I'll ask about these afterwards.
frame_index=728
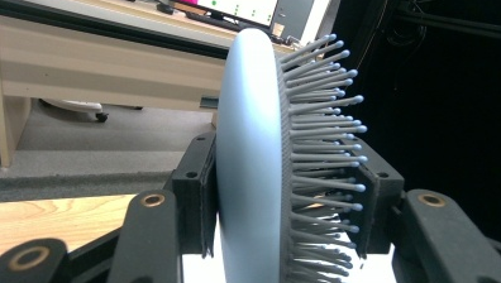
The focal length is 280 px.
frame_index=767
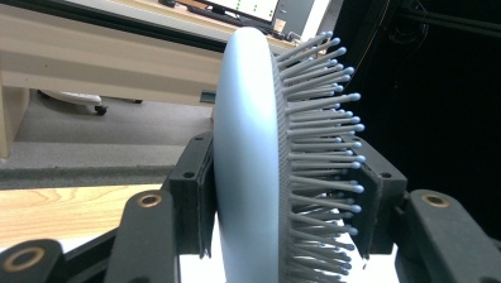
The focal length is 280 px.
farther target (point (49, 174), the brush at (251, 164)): Point (49, 174).
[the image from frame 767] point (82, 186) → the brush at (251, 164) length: 130 cm.
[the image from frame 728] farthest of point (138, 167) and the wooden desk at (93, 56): Point (138, 167).
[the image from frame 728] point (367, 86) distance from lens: 132 cm.
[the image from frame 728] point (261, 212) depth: 7 cm.
